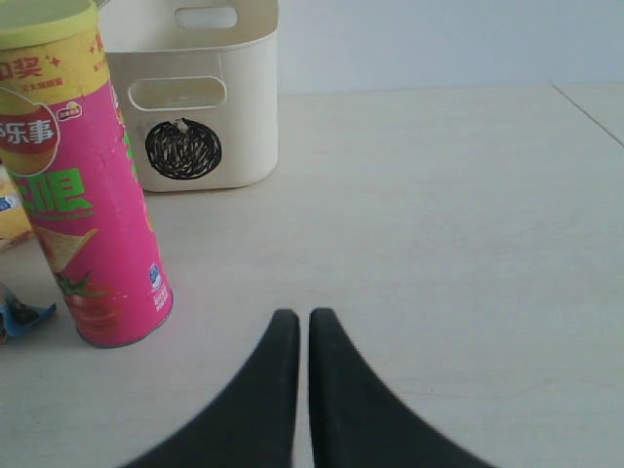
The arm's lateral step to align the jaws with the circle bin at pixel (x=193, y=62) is 88 millimetres left.
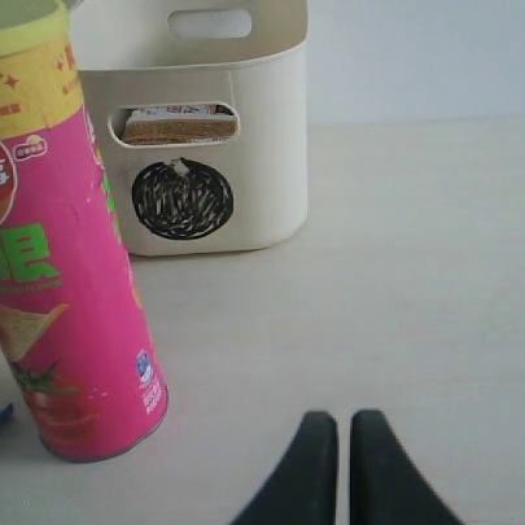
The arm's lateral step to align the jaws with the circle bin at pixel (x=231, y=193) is 78 millimetres left.
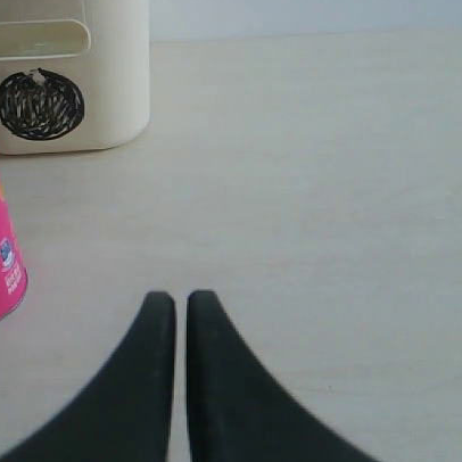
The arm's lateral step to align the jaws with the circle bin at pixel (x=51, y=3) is 88 millimetres left.
